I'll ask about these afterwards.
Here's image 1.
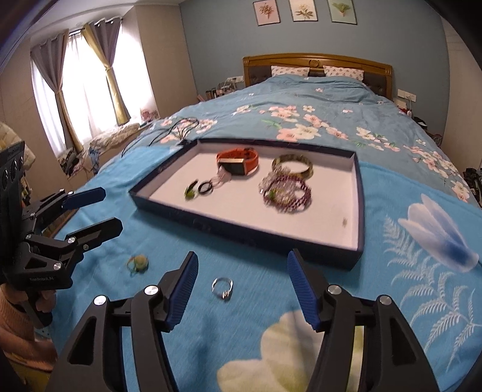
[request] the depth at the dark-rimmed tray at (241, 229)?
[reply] about 16.5 centimeters
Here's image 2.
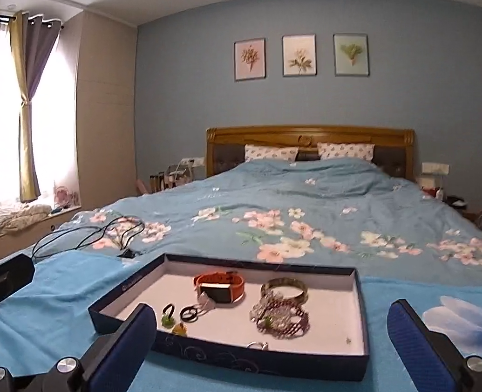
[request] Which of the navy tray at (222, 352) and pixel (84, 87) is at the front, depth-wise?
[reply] the navy tray at (222, 352)
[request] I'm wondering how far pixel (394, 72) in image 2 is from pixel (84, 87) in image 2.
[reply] about 273.5 centimeters
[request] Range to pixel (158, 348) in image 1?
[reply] about 4.3 centimeters
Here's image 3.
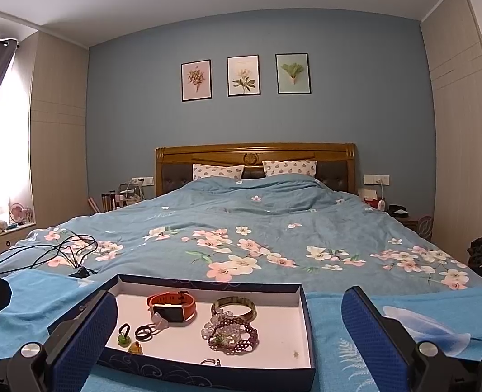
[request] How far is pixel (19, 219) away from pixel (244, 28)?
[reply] about 280.4 centimeters
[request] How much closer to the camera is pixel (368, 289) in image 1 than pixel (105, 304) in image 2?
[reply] 18.3 centimeters
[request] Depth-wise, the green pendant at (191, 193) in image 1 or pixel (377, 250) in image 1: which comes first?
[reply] pixel (377, 250) in image 1
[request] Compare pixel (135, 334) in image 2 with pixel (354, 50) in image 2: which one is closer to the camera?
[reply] pixel (135, 334) in image 2
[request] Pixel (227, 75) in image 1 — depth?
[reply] about 212.2 centimeters
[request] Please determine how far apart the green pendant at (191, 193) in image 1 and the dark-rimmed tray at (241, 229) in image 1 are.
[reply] about 12.0 centimeters
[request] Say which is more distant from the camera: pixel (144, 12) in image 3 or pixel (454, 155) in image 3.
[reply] pixel (144, 12) in image 3
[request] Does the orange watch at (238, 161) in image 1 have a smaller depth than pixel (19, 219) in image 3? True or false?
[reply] true
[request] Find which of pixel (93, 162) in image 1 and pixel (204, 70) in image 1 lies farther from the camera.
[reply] pixel (204, 70) in image 1
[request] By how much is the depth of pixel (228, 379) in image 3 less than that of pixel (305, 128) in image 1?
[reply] 31.7 centimeters
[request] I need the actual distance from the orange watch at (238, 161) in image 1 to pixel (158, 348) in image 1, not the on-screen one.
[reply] about 24.6 centimeters
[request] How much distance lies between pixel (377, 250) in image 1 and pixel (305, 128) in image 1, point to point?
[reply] about 49.2 centimeters
